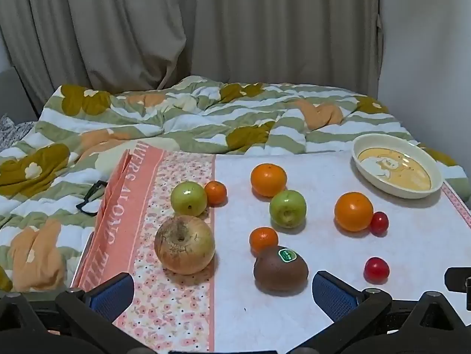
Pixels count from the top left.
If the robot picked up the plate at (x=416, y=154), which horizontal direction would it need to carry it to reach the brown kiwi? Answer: Left
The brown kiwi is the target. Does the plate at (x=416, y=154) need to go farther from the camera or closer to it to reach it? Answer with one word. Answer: Closer
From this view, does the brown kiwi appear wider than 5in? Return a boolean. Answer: False
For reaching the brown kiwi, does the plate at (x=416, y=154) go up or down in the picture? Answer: Down
